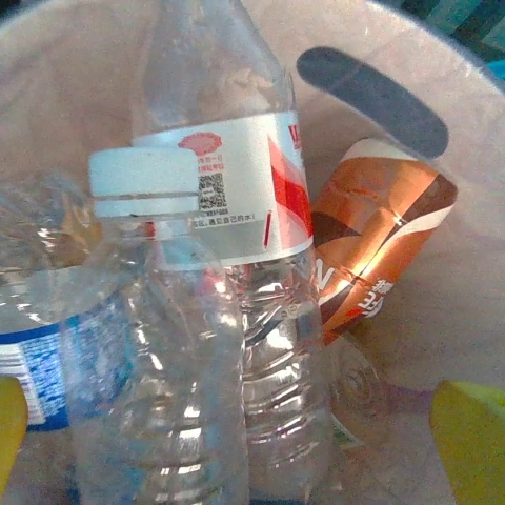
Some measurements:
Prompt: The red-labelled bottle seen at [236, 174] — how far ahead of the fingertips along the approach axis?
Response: 6.2 centimetres.

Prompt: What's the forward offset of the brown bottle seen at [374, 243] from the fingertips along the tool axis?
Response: 10.8 centimetres.

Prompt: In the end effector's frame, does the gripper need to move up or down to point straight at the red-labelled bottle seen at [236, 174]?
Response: Up.

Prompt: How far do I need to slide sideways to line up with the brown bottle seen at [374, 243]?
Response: 6.9 centimetres to the right.

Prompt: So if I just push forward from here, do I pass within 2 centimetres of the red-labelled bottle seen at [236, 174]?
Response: No.

